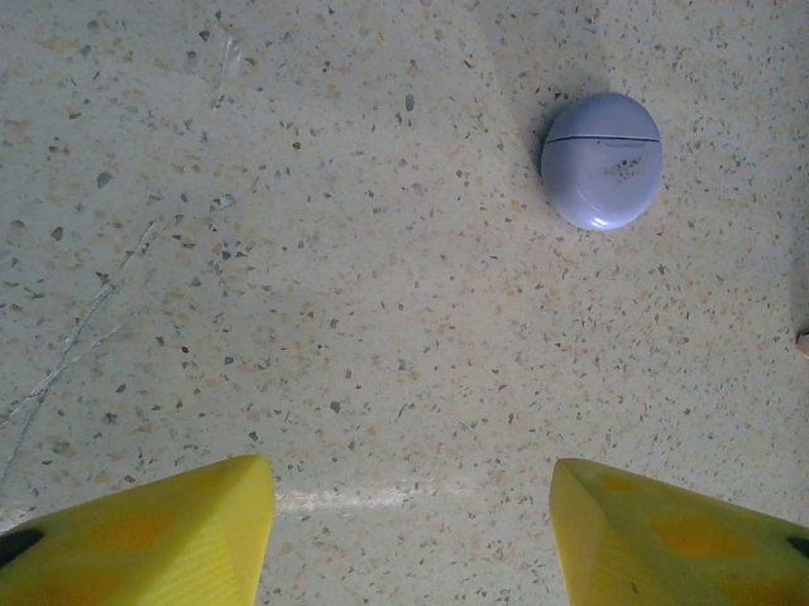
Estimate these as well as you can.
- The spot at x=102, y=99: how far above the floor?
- Approx. 0.0 centimeters.
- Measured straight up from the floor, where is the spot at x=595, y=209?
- Approx. 1.8 centimeters.
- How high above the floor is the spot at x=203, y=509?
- Approx. 8.5 centimeters.
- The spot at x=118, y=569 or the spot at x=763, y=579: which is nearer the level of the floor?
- The spot at x=118, y=569.
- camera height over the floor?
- Approx. 15.8 centimeters.
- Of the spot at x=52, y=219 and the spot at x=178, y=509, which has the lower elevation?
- The spot at x=52, y=219.
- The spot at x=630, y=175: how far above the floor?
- Approx. 2.1 centimeters.
